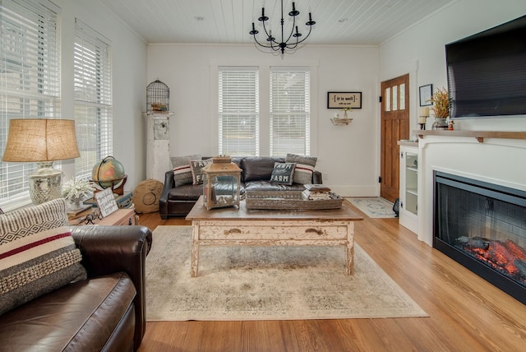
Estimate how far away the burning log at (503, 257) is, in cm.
244.5
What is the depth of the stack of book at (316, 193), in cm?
270.7
